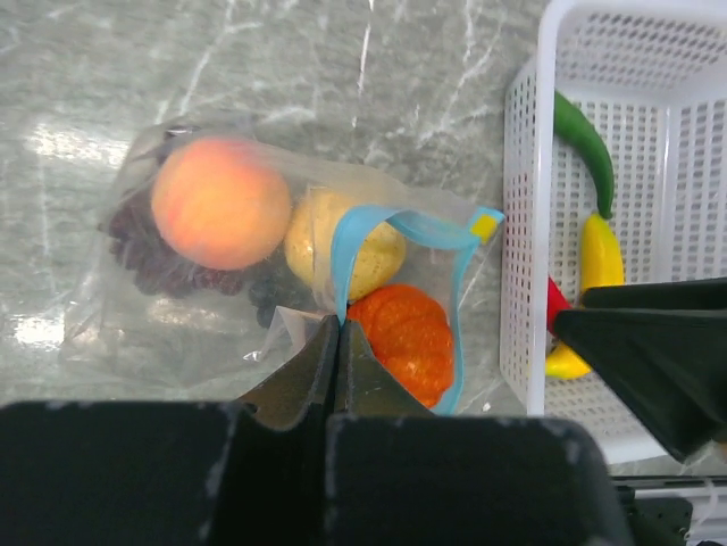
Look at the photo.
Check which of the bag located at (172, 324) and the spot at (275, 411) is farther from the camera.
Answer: bag located at (172, 324)
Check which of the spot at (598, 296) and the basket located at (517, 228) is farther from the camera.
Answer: basket located at (517, 228)
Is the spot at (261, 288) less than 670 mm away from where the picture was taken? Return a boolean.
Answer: True
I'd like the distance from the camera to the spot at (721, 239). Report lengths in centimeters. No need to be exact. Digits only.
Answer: 42
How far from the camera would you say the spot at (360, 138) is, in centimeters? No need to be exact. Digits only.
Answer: 37
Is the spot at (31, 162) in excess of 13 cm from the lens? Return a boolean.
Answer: True
